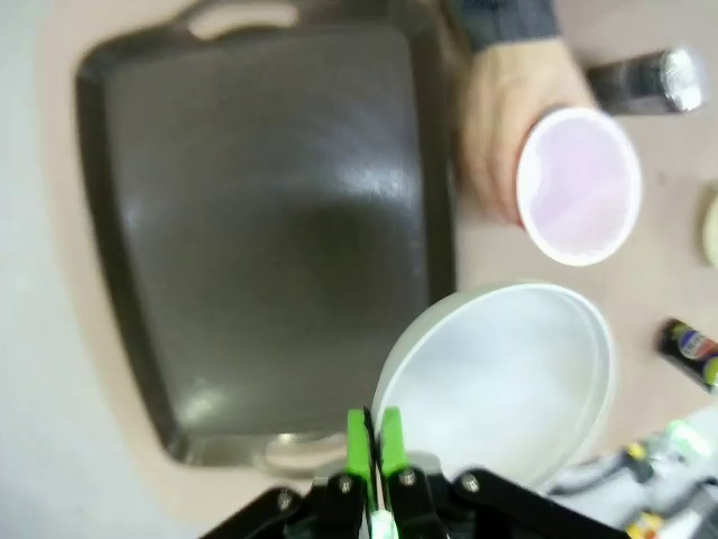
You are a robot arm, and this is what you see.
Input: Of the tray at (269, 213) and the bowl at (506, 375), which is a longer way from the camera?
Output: The tray.
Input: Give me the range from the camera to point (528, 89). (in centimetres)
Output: 22.6 cm.
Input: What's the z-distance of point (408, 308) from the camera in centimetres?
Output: 36.5 cm.
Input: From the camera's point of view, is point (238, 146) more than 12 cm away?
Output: Yes.
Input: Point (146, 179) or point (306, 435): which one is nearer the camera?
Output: Point (146, 179).
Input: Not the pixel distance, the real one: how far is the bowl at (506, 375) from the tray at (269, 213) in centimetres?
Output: 21.6 cm.
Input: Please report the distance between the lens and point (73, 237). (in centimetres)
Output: 29.5 cm.
